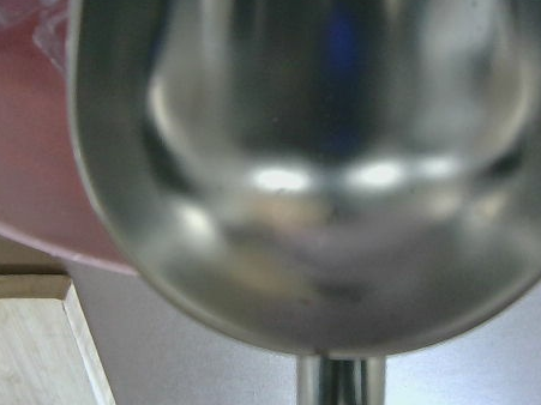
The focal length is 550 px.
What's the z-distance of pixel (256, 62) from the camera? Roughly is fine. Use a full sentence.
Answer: By my estimate, pixel (256, 62) is 10 cm from the camera.
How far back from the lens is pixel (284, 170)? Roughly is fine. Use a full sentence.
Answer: Pixel (284, 170) sits 10 cm from the camera.
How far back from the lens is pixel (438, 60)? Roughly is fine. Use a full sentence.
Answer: Pixel (438, 60) sits 10 cm from the camera.
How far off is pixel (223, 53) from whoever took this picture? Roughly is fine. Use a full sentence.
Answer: From the viewpoint of this photo, pixel (223, 53) is 10 cm away.
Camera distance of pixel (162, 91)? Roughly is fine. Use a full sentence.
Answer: From the viewpoint of this photo, pixel (162, 91) is 10 cm away.
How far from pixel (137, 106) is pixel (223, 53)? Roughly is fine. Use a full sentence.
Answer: The estimated distance from pixel (137, 106) to pixel (223, 53) is 2 cm.
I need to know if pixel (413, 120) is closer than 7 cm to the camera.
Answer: no
